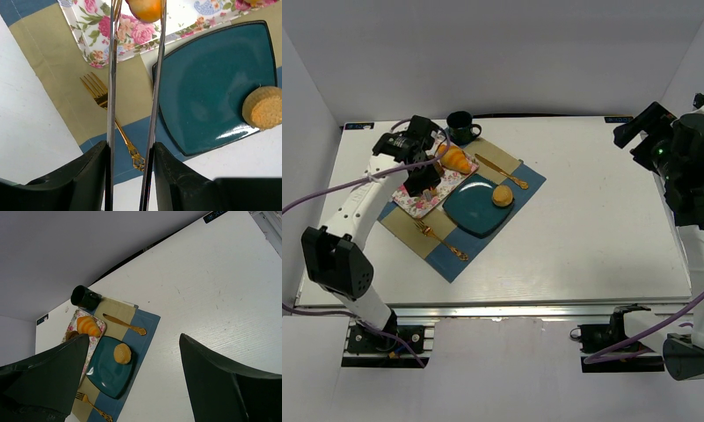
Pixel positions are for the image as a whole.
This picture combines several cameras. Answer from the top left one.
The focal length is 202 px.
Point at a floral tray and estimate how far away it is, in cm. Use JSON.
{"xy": [132, 35], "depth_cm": 28.3}
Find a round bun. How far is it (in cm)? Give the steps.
Pixel: (267, 107)
Edges: (251, 92), (281, 122)
Size in pixels = √((281 − 251)² + (122 − 92)²) = 42 px
True size ≈ 6.2 cm
Distance = focal length × true size ÷ size in pixels = 202 × 6.2 ÷ 42 = 29.8 cm
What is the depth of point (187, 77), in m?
0.300
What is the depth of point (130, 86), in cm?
31.2
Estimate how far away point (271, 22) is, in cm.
29.2
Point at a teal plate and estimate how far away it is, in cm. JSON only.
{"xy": [208, 75], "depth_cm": 30.2}
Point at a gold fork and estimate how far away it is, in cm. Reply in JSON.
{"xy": [123, 134], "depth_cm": 34.2}
